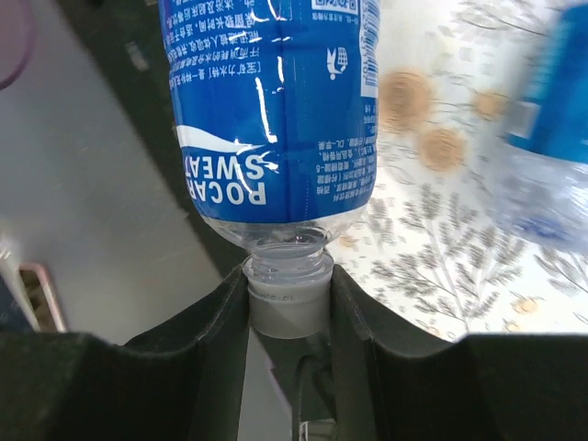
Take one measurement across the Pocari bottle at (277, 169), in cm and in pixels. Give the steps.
True size ≈ 5.9 cm
Opposite edges: (184, 169), (375, 169)
Size in the image = 375 − 184 = 191 px
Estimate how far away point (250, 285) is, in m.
0.124
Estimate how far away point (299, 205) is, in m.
0.100
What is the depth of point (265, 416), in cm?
39.9
